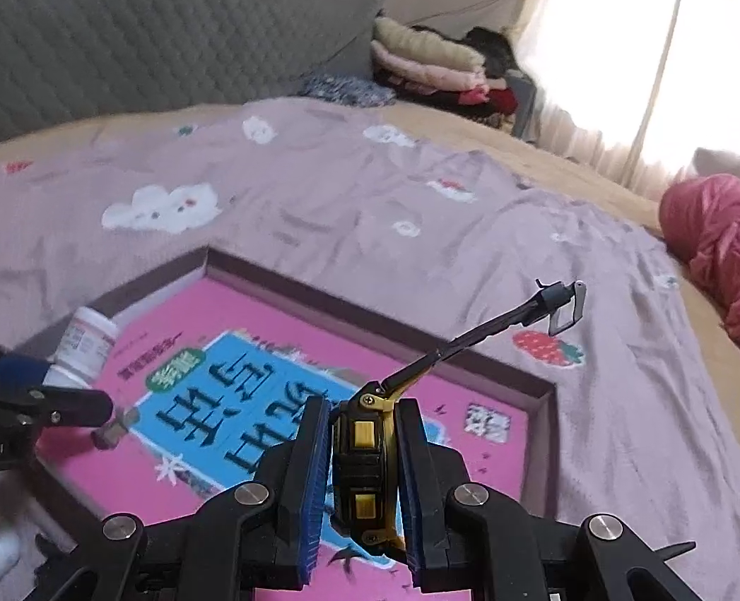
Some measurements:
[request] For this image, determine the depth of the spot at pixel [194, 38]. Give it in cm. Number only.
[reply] 84.3
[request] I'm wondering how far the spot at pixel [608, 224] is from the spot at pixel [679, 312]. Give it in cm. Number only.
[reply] 33.8
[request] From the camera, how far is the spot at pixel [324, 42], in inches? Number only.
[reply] 53.0
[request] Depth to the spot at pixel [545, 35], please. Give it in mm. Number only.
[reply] 2185
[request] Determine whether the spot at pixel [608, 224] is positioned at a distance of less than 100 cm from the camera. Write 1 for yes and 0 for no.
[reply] 1
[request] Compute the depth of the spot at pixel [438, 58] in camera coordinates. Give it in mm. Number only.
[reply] 1665
